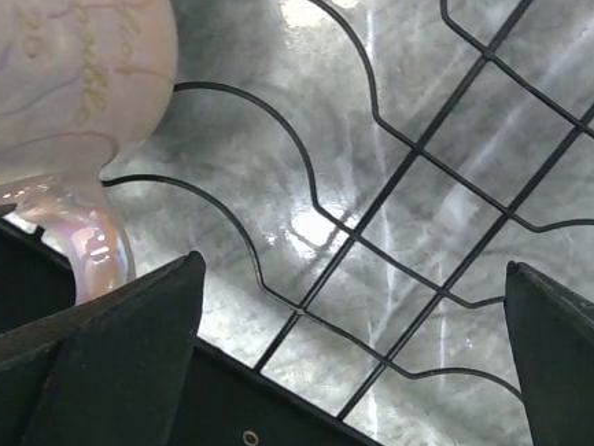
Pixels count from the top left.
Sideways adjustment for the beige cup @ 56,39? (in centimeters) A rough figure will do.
For the beige cup @ 56,39: 6 cm left.
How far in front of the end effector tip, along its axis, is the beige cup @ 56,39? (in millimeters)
About 13 mm along the axis.
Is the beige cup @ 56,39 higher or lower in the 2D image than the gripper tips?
In the 2D image, the beige cup @ 56,39 appears higher than the gripper tips.
